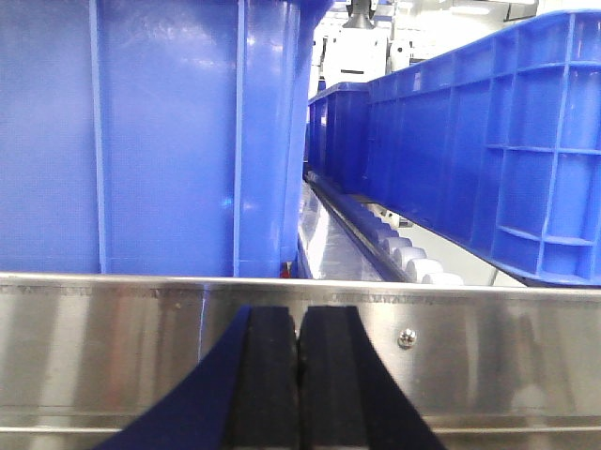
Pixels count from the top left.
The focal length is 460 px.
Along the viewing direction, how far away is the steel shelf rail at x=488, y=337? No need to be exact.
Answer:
Its depth is about 24 cm.
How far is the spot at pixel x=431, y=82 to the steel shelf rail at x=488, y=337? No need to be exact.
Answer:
Close to 29 cm.
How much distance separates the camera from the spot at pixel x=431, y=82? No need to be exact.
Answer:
Roughly 45 cm from the viewpoint.
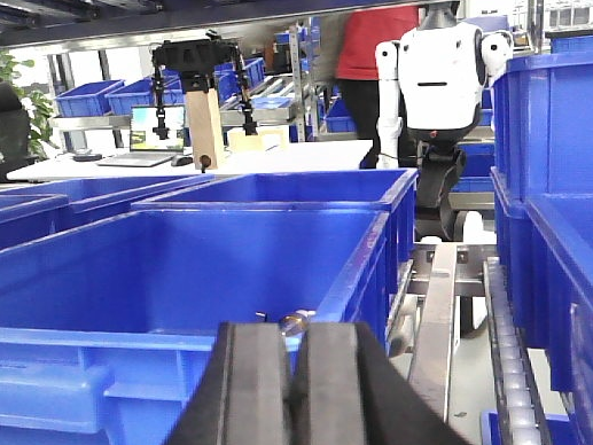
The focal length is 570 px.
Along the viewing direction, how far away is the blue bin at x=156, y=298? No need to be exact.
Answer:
Its depth is about 76 cm.
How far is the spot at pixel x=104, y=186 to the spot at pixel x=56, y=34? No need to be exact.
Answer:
Close to 32 cm.
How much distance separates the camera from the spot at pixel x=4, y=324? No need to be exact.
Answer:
Roughly 49 cm from the viewpoint.
